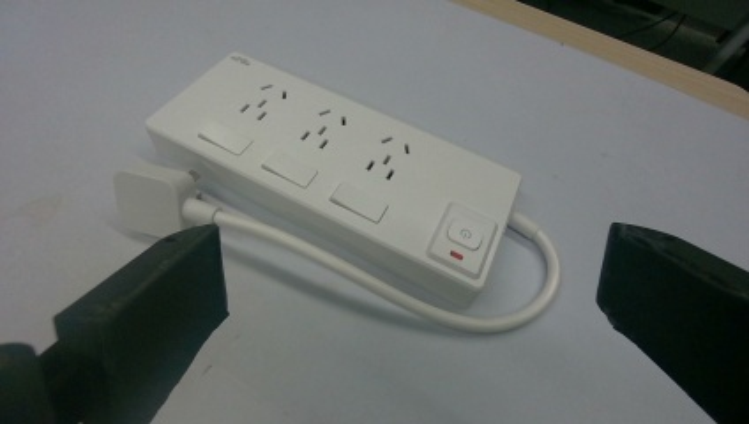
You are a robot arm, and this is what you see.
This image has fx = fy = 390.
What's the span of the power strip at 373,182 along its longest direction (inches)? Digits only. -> 8.2
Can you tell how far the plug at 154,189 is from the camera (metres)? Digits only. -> 0.189
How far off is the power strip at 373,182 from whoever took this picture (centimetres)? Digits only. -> 21.6
